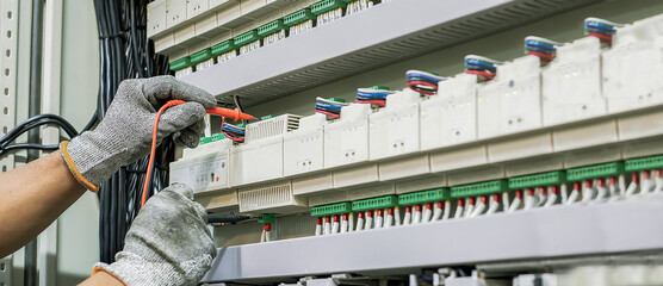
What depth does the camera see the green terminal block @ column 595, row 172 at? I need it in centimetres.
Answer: Around 94.8cm
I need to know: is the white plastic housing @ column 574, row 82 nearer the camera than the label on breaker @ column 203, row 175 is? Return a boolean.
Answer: True
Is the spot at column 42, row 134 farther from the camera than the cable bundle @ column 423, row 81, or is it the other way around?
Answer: The spot at column 42, row 134
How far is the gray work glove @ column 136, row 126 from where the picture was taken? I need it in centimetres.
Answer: Around 117.5cm
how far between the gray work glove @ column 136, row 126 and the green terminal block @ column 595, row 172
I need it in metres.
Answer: Around 0.524m
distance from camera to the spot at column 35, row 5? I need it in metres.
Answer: Around 1.451m
